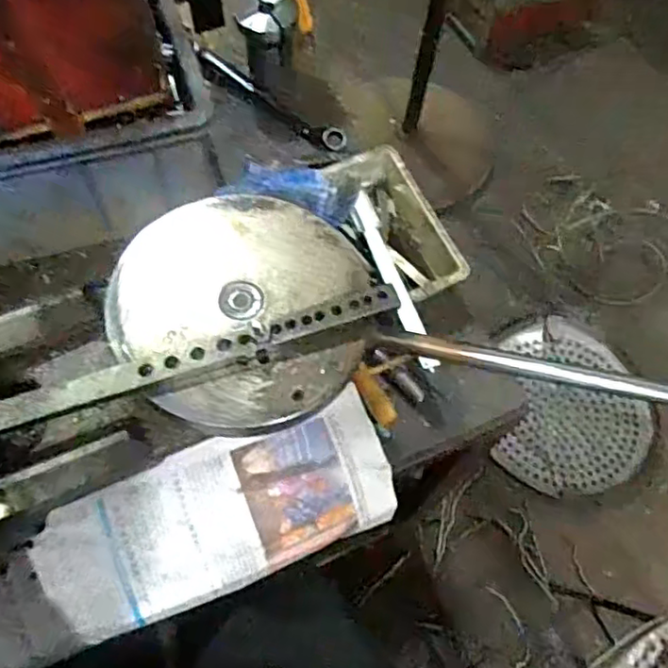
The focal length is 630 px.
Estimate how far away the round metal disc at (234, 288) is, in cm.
46.7
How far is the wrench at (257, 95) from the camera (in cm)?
73.5
